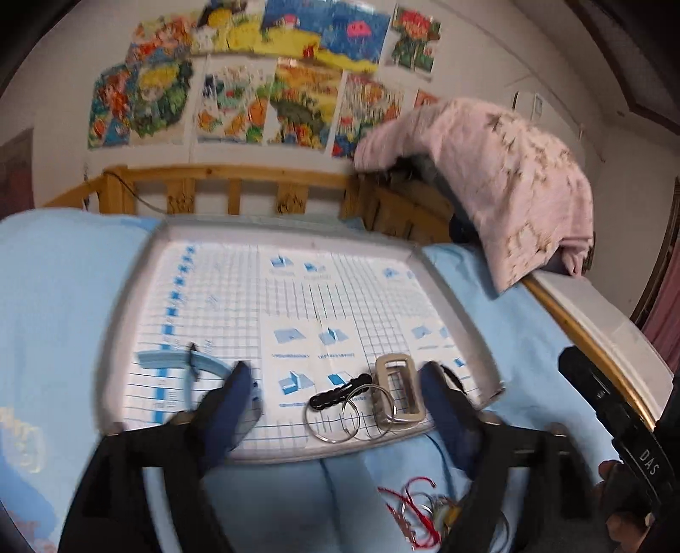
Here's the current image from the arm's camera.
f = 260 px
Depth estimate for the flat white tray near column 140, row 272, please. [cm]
Around 20.3 cm
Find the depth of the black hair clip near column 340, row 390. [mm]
Around 201 mm
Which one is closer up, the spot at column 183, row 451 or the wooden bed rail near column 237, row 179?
The spot at column 183, row 451
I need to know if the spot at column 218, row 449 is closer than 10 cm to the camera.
Yes
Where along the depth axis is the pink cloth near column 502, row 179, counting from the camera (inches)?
Around 13.9 in
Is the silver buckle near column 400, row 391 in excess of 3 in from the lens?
Yes
